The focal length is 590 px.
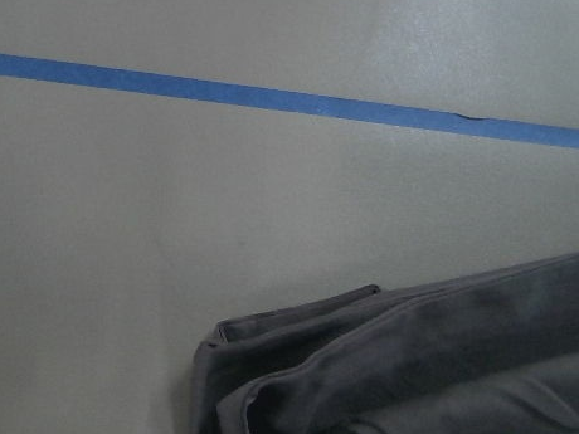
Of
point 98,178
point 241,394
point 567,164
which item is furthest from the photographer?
point 567,164

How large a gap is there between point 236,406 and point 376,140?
132 mm

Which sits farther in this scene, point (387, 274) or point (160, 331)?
point (387, 274)

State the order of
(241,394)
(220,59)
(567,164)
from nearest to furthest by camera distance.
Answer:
1. (241,394)
2. (220,59)
3. (567,164)

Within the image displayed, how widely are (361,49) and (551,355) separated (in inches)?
6.30

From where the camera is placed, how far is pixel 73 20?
0.843 feet

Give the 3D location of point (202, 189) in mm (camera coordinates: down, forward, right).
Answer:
(-12, 250, -38)

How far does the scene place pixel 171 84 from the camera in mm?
258

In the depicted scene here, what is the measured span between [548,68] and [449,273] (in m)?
0.12

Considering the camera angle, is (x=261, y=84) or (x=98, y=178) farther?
(x=261, y=84)

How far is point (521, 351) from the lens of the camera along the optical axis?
0.25 meters

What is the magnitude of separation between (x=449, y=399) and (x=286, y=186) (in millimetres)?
109

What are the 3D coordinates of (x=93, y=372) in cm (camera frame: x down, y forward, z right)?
(6.0, 22.5, -7.6)

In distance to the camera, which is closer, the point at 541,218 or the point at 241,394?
the point at 241,394

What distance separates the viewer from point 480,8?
11.78 inches

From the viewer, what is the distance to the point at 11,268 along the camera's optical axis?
228 mm

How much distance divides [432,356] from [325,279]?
0.05 m

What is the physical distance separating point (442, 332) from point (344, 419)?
0.176 ft

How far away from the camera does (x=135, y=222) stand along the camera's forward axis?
241mm

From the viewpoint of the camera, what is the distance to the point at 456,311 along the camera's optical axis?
24.8cm

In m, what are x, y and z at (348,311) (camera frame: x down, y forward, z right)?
(0.038, 0.238, 0.023)

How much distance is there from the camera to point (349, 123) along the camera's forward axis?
270mm

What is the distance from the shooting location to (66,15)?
0.26 m
